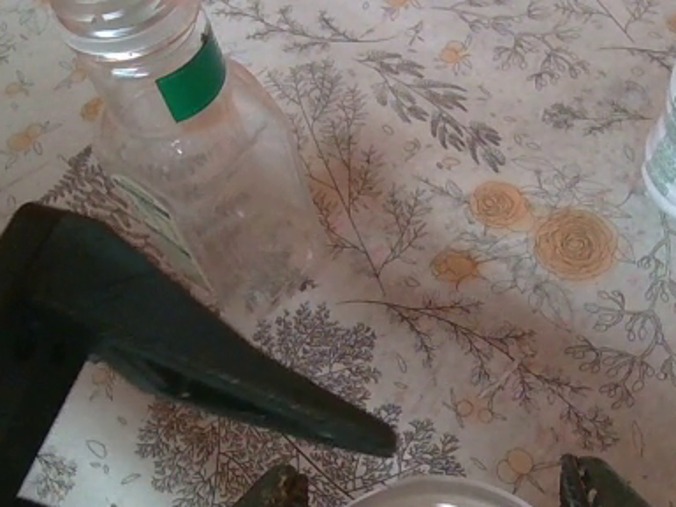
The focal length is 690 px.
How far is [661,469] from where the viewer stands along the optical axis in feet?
0.816

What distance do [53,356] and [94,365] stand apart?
0.170 metres

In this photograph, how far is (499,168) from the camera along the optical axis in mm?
334

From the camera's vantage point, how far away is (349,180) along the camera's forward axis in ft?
1.130

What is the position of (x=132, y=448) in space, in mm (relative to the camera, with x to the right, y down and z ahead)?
(-83, 80, 290)

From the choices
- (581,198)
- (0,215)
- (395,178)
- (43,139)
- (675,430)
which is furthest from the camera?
(43,139)

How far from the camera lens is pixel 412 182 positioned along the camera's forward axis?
33.8cm

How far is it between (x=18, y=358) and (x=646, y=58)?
0.341 m

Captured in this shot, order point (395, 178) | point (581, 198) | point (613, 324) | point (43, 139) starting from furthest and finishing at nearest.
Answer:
point (43, 139) → point (395, 178) → point (581, 198) → point (613, 324)

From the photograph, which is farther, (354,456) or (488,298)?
(488,298)

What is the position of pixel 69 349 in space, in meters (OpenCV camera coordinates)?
(-0.055, 0.020, 0.150)

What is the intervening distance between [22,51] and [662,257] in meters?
0.379

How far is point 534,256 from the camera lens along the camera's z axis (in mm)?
306

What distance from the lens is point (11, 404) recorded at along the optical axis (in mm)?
140

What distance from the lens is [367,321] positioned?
0.302m

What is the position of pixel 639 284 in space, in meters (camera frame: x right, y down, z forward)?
(0.133, 0.014, 0.290)

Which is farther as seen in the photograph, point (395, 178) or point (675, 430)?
point (395, 178)

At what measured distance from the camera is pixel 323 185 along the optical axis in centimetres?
34.5

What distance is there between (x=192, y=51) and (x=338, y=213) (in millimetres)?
140

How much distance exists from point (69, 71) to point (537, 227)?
28.3cm

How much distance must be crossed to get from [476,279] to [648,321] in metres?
0.077

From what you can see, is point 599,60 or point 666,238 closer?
point 666,238

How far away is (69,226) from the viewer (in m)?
0.144
